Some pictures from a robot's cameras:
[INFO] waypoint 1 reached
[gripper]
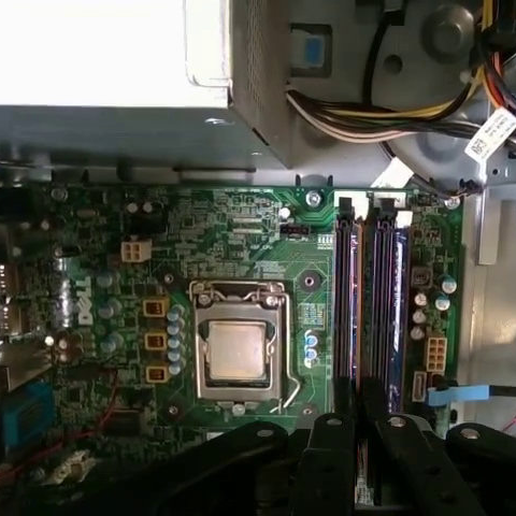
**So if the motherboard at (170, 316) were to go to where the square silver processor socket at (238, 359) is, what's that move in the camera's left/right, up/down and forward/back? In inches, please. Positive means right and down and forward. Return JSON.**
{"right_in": 1.3, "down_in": 0.9, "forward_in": 0.3}

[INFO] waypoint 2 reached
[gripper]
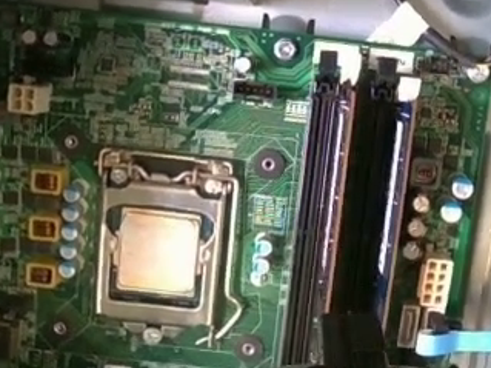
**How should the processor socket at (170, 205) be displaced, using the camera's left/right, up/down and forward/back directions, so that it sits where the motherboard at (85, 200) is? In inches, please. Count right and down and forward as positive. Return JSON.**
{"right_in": -1.3, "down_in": -0.1, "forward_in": 0.1}

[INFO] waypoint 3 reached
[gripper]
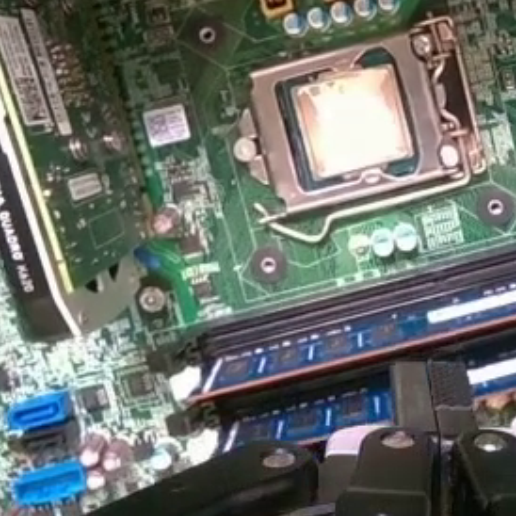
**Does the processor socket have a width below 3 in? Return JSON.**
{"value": true}

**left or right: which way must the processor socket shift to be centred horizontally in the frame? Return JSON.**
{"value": "left"}

